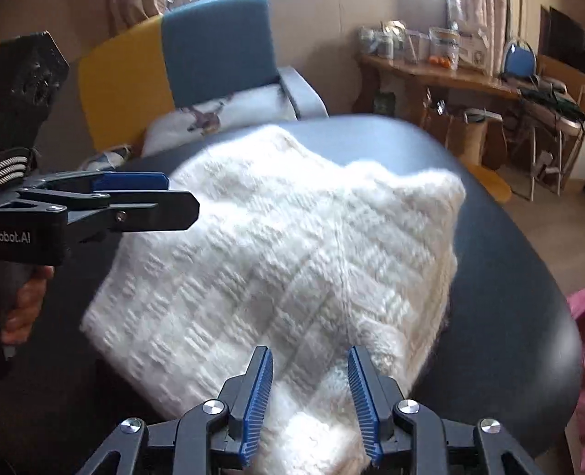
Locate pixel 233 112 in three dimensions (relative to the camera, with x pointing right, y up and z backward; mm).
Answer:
(-180, 385, -789)

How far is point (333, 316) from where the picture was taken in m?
0.130

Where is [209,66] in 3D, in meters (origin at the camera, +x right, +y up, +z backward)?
(-0.301, 0.623, -0.850)

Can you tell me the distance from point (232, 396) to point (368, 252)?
0.100m

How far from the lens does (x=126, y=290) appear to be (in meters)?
0.170

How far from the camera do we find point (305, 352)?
0.128m

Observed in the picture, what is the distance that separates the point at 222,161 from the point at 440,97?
41.68 inches

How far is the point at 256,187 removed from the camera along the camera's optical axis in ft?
0.657

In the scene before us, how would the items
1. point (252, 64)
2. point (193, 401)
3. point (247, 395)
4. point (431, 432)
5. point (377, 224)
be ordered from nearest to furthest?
point (431, 432) → point (247, 395) → point (193, 401) → point (377, 224) → point (252, 64)

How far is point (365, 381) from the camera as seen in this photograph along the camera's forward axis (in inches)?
3.28

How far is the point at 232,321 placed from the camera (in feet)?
0.471

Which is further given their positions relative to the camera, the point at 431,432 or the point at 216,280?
the point at 216,280

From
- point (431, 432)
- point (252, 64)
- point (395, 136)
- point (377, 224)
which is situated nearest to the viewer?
point (431, 432)

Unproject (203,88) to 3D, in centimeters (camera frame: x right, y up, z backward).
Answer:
(-32.5, 55.1, -89.1)

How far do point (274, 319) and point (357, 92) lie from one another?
4.365 feet

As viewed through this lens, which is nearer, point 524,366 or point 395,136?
point 524,366

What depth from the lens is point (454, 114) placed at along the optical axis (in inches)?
33.95

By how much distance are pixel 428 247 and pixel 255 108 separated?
0.784m

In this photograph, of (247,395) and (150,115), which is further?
(150,115)

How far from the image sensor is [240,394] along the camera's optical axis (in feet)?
0.254

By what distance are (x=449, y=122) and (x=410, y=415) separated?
1.079 metres

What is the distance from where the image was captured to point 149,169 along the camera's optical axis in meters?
0.481

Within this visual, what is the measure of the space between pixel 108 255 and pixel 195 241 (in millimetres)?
240
